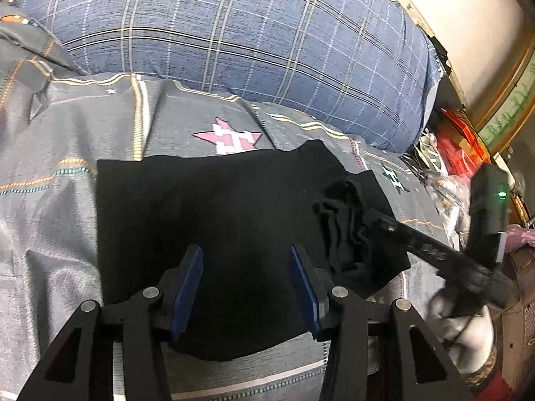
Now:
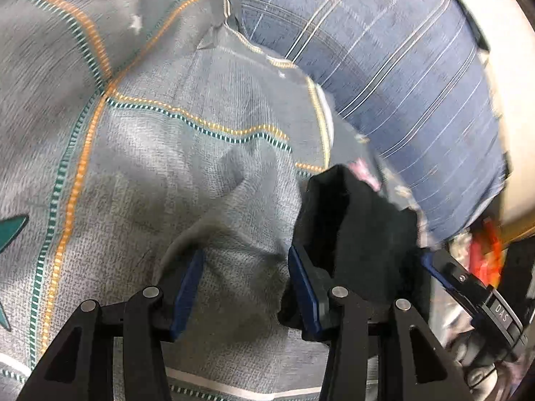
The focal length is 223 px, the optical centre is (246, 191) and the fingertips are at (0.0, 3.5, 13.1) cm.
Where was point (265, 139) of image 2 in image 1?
[62, 174]
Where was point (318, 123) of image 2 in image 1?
[135, 120]
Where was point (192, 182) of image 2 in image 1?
[18, 236]
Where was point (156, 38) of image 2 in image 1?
out of view
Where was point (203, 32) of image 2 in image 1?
[28, 104]
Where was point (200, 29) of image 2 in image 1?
[23, 105]
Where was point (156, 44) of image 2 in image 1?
out of view
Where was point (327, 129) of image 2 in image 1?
[142, 122]
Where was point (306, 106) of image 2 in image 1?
[126, 111]
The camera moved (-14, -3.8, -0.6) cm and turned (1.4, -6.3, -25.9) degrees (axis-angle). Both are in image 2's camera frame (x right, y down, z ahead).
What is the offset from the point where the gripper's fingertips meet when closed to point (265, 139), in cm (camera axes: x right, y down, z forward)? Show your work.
Match in image 1: (62, 174)
Lens distortion: too large to triangulate
Depth by eye ≈ 16.6 cm
Right of the camera = (x - centre x) * depth / focal length = (265 - 246) * 16.6 / 223 = 1.4 cm
Down from the camera = (y - centre y) * depth / focal length = (139 - 191) * 16.6 / 223 = -3.9 cm
From the fingertips = (right, down, depth) - fingertips = (1.4, -3.9, 16.6) - (0.0, 3.5, 13.1) = (1.4, -7.4, 3.5) cm
Between the fingers? no
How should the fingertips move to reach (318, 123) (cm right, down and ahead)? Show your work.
Match in image 1: (135, 120)
Lens distortion: too large to triangulate
Depth by eye ≈ 24.4 cm
Right of the camera ≈ 8.5 cm
Down from the camera ≈ -8.1 cm
From the fingertips = (right, down, depth) - fingertips = (8.5, -8.1, 24.4) - (0.0, 3.5, 13.1) = (8.5, -11.6, 11.3) cm
Between the fingers? no
